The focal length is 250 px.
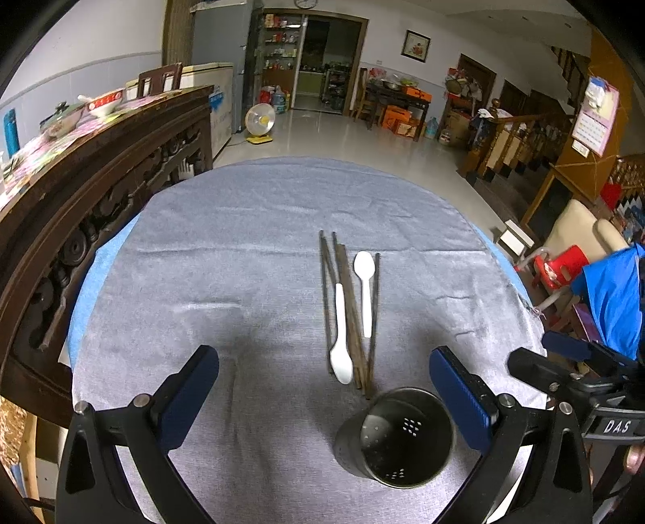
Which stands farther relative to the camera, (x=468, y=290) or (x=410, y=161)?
(x=410, y=161)

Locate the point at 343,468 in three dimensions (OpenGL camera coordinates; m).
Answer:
(0.022, -0.208, -0.207)

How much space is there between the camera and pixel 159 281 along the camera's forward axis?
1.076 ft

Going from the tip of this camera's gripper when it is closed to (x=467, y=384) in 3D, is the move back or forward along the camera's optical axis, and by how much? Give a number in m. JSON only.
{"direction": "back", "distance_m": 0.050}

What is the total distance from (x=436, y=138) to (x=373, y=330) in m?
4.775

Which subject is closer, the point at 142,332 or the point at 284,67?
the point at 142,332

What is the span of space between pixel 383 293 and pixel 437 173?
2855 millimetres

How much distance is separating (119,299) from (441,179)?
299.3 centimetres

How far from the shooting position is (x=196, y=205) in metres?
0.470

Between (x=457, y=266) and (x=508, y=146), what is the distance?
320.6cm

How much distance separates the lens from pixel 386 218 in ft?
1.741

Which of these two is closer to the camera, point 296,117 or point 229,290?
point 229,290

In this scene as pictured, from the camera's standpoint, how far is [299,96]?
3960 millimetres

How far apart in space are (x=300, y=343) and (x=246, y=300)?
0.326ft

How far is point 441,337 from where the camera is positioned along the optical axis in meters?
0.340

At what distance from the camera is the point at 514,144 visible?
213.2 cm

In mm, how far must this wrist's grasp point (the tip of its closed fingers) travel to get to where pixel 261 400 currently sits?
175

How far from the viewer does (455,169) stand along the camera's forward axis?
9.490 ft

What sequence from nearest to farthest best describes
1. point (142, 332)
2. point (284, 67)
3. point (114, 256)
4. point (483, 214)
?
point (142, 332) → point (114, 256) → point (483, 214) → point (284, 67)

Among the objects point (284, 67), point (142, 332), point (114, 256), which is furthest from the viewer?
point (284, 67)

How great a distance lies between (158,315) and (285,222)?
286mm

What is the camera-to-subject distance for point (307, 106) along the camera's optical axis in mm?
3821

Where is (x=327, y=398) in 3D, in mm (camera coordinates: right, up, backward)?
(5, -143, -265)

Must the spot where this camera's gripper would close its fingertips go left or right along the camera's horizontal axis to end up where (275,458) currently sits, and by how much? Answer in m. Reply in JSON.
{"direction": "left", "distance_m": 0.050}

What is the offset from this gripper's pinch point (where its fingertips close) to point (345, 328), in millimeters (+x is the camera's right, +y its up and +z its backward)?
(31, -37, -202)

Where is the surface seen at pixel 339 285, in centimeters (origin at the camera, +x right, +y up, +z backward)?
(2.6, -1.5, -38.1)

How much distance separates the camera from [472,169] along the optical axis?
2638 mm
